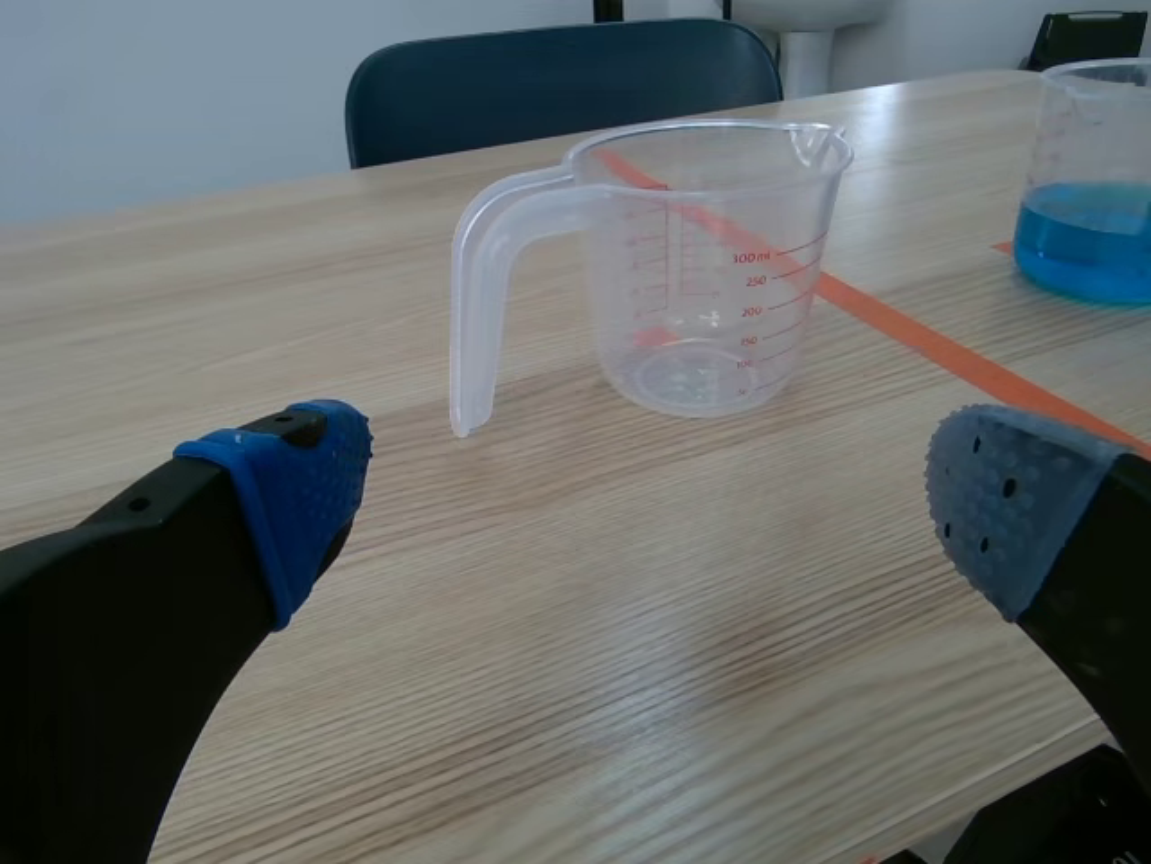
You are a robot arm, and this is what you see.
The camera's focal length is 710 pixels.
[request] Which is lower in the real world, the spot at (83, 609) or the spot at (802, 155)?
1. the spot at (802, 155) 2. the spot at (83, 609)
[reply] 1
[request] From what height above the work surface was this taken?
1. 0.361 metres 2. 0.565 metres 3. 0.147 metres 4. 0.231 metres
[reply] 3
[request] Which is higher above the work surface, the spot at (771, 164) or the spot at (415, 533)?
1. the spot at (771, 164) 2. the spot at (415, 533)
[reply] 1
